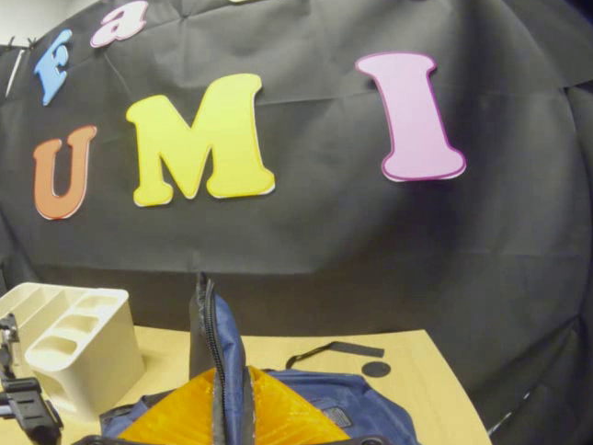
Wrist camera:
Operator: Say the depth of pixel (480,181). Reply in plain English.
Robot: Estimated at 0.495 m.
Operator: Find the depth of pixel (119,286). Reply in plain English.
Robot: Approximately 0.644 m.
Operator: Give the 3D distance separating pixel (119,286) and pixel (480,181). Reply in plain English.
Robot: They're about 0.888 m apart.
